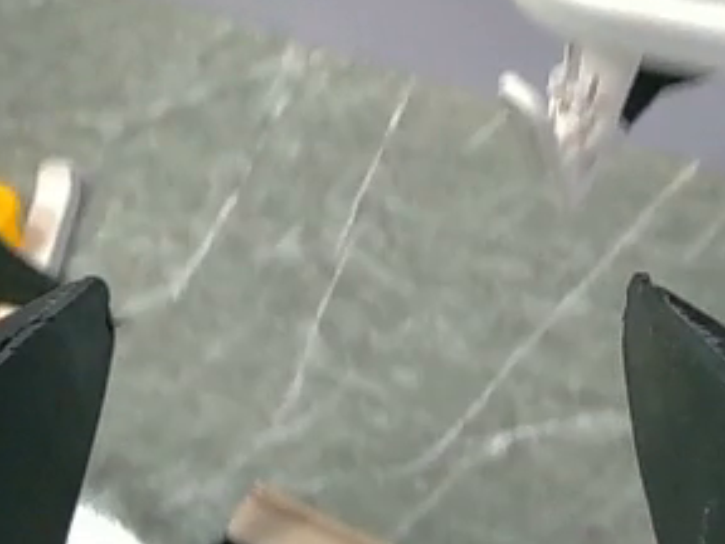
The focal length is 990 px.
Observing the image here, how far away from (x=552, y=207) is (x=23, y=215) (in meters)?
0.416

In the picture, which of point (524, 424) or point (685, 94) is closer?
point (524, 424)

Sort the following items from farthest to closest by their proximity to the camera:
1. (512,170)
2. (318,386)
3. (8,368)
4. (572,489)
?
(512,170) > (318,386) > (572,489) > (8,368)

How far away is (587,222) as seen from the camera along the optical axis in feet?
2.378

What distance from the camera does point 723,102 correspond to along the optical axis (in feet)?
2.270

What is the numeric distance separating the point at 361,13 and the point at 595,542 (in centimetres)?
45.7

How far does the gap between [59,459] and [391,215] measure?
0.629m

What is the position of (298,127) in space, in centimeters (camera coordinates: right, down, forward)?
(-5.3, -12.1, 81.7)

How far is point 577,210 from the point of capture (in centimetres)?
73.4

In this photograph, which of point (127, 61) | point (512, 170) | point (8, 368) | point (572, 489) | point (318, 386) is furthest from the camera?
point (127, 61)

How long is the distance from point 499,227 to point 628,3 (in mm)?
563

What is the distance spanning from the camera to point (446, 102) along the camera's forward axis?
81.2cm

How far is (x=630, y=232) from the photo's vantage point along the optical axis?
2.348 ft

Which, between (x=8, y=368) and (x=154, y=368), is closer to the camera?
(x=8, y=368)

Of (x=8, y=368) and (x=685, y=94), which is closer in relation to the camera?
(x=8, y=368)

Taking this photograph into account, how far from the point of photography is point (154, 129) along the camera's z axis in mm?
839

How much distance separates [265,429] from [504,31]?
1.137ft

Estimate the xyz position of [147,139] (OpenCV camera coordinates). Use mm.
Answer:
(-180, -112, 832)

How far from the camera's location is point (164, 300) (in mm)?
737

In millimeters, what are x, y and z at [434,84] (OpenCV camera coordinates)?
(61, -159, 826)

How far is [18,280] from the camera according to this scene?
0.345 m

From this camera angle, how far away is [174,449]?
2.196ft

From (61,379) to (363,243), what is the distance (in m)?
0.615
